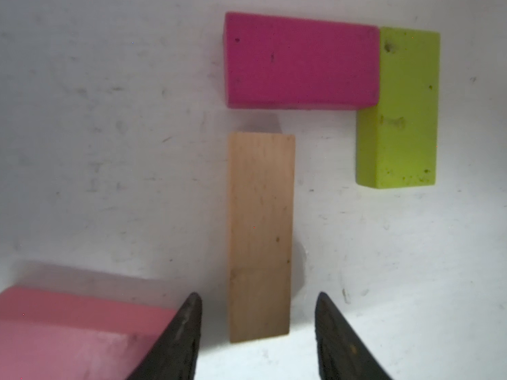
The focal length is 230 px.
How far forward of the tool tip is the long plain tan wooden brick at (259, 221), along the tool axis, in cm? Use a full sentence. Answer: In the gripper's forward direction, the gap from the tips to the long plain tan wooden brick at (259, 221) measures 0.6 centimetres.
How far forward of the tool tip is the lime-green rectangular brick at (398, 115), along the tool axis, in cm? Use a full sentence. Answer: In the gripper's forward direction, the gap from the tips to the lime-green rectangular brick at (398, 115) measures 3.2 centimetres.
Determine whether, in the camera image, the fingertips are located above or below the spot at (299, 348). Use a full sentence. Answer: In the camera image, the fingertips are above the spot at (299, 348).
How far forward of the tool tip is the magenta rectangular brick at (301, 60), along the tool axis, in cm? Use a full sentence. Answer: In the gripper's forward direction, the gap from the tips to the magenta rectangular brick at (301, 60) measures 3.0 centimetres.
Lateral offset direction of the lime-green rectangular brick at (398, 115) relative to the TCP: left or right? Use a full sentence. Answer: From the hand's current position, the lime-green rectangular brick at (398, 115) is to the right.
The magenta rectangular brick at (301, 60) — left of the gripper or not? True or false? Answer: False.
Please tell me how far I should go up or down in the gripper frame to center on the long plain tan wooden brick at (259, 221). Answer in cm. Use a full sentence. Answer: The up/down move of the end effector in its own frame that lines it up with the long plain tan wooden brick at (259, 221) is 3.5 centimetres up.
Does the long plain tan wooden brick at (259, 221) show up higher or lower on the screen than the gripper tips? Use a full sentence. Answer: In the image, the long plain tan wooden brick at (259, 221) appears higher than the gripper tips.
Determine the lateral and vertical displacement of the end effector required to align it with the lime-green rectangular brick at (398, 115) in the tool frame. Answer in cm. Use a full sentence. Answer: To line the gripper up with the lime-green rectangular brick at (398, 115) in its own frame, it should move 5.8 centimetres right and 6.5 centimetres up.
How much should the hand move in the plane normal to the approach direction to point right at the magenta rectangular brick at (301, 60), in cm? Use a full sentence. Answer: The in-plane displacement from the gripper axis to the magenta rectangular brick at (301, 60) amounts to 1.6 centimetres right and 8.5 centimetres up.
